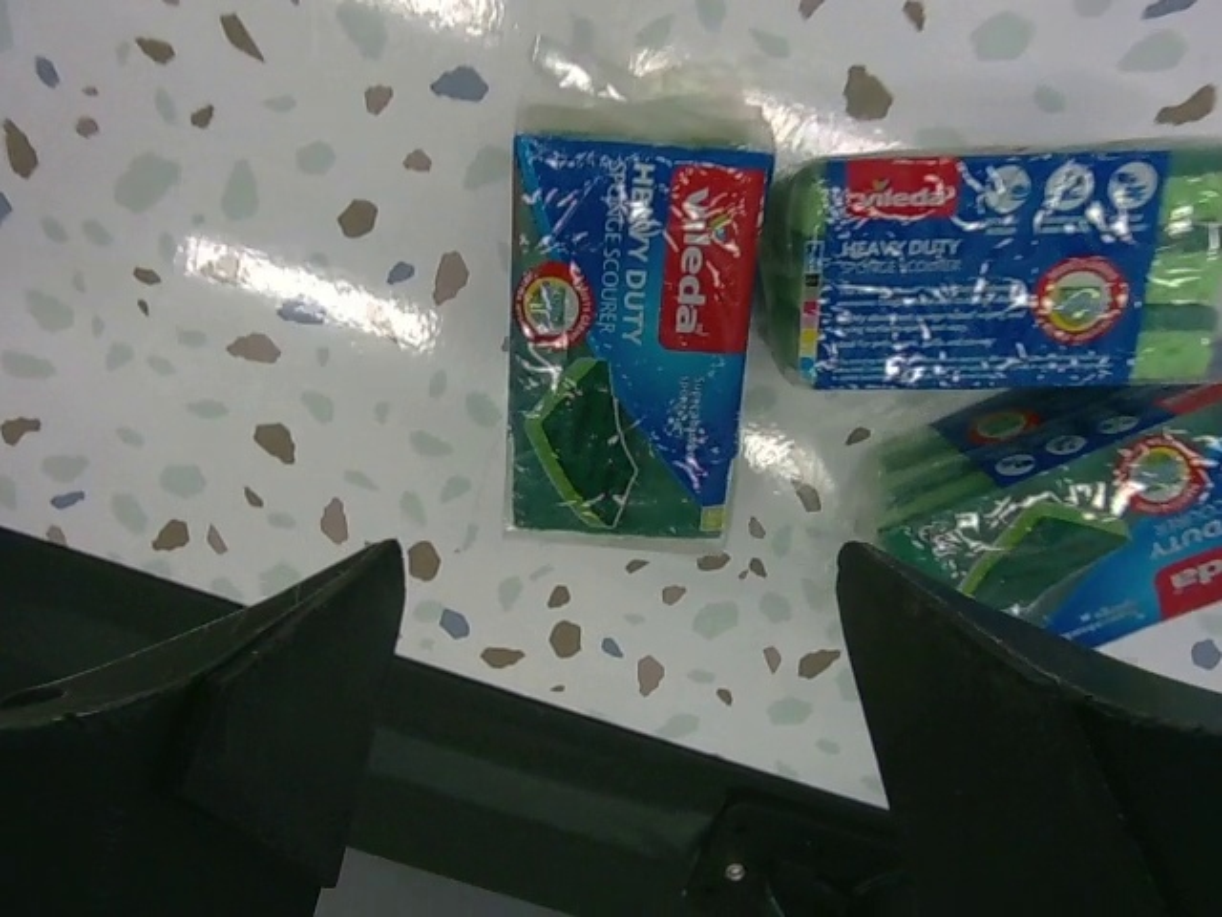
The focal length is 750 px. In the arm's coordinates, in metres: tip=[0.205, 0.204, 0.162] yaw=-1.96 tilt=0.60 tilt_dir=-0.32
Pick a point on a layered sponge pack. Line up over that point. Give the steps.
Layered sponge pack: at (1066, 266)
Spot straight below the gripper: (635, 451)
Gap right in the image ≈ 0.119 m
Gap up in the image ≈ 0.056 m
Image right, in the arm's axes = (cos(yaw), sin(yaw)) = (cos(-1.96), sin(-1.96)) = (-0.379, -0.925)
Image up, in the arm's axes = (-sin(yaw), cos(yaw)) = (0.925, -0.379)
Move = gap right × image right + gap up × image up = 0.119 × (-0.379, -0.925) + 0.056 × (0.925, -0.379) = (0.007, -0.131) m
New position = tip + move = (0.205, 0.204) + (0.007, -0.131) = (0.212, 0.073) m
Distance to move = √(0.007² + (-0.131)²) = 0.131 m
Lined up before moving (within 0.02 m)? 0.131 ≥ 0.02, so no
